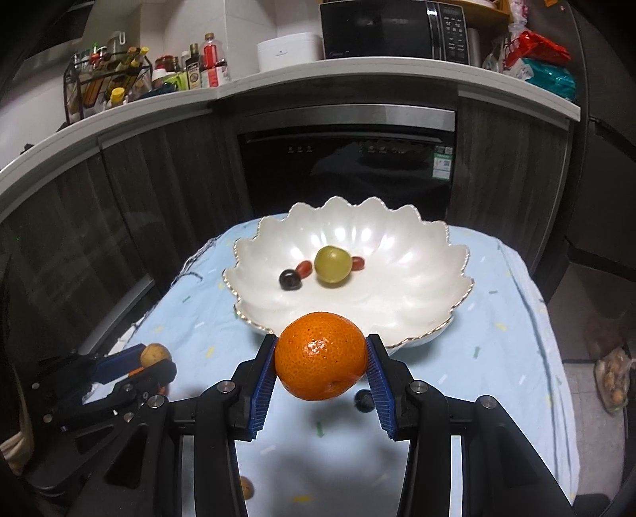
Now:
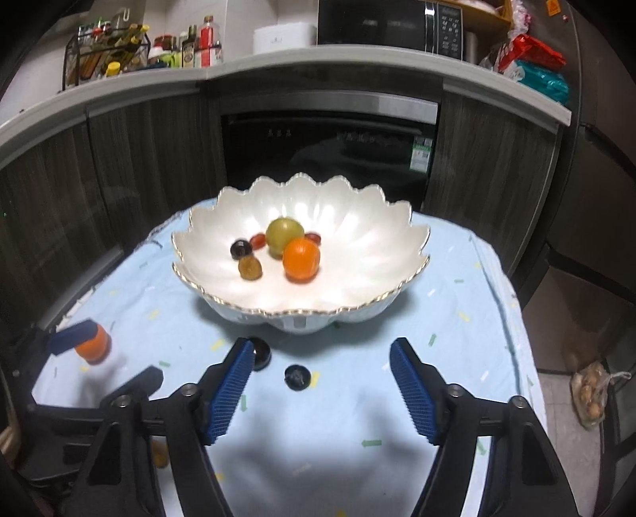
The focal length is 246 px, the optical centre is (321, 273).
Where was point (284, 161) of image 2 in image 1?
[304, 174]
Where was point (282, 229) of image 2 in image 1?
[331, 258]
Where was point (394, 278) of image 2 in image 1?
[442, 299]
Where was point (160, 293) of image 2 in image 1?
[212, 329]
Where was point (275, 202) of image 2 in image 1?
[314, 227]
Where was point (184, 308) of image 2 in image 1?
[241, 344]
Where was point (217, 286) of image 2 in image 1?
[274, 319]
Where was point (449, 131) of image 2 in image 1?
[467, 137]
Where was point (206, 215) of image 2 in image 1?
[251, 248]
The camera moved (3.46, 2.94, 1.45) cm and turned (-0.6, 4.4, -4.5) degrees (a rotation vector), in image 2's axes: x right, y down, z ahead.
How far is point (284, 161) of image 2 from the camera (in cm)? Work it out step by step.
Match in image 1: (304, 174)
Lens distortion: too large to triangulate
Depth by eye ≈ 59.8 cm
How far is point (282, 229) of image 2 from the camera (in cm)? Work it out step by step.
Match in image 1: (331, 258)
Lens distortion: small
Without the rotation = (331, 258) rotated by (0.6, -4.4, 4.5) degrees = (313, 256)
Shift in x = 313 − 282 = 31 px
Pixels from centre = 313 − 321 = -8 px
Depth = (focal length × move right − pixels from centre × move ahead) / shift = (246 × 3.46 − (-8) × 1.45) / 31 = (851.16 − (-11.6)) / 31 = 862.76 / 31 = 27.8 cm
